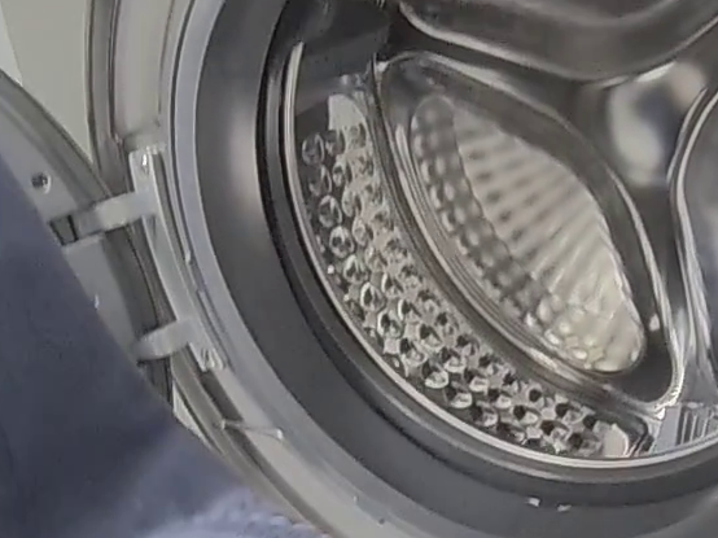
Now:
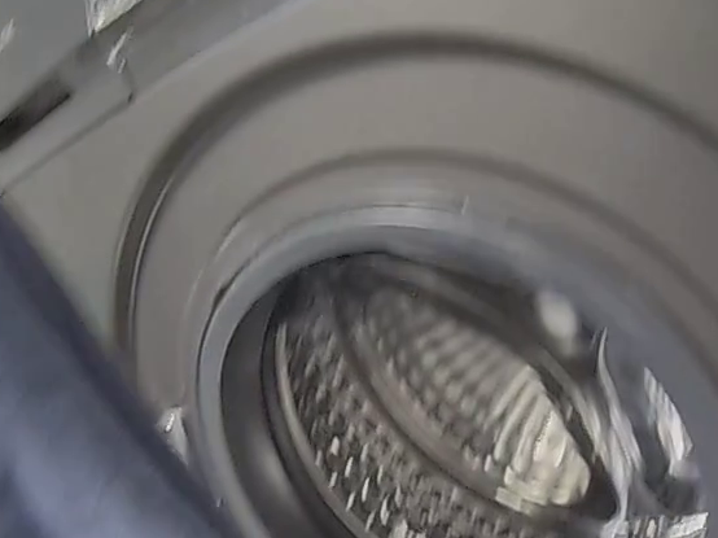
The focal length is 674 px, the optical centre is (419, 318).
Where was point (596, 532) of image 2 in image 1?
[644, 409]
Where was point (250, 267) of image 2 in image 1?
out of view
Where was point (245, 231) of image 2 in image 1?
out of view
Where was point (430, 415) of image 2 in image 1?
[470, 253]
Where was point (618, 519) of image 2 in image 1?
[673, 395]
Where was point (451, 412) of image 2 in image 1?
[495, 253]
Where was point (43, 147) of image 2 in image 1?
out of view
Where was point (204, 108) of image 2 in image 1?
out of view
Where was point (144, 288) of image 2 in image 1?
out of view
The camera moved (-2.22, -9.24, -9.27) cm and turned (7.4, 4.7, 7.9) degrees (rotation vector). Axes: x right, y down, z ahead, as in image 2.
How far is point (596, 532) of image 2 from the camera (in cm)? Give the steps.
Match in image 1: (644, 409)
Lens distortion: too large to triangulate
Depth ≈ 65.5 cm
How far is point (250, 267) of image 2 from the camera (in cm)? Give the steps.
Match in image 1: out of view, so can't triangulate
Depth ≈ 34.3 cm
